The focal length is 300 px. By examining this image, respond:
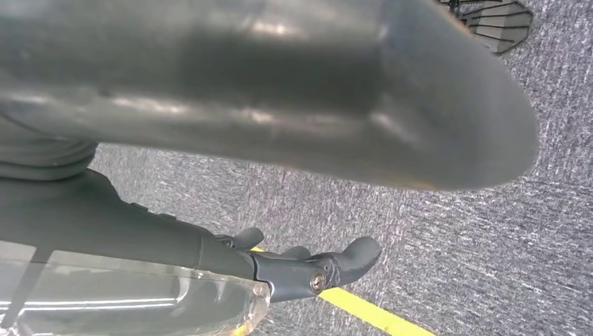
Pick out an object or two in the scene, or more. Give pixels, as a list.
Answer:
- dark grey carpet floor (447,253)

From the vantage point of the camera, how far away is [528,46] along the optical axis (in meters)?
0.39

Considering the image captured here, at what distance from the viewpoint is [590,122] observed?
35.0 cm

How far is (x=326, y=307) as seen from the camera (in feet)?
1.74
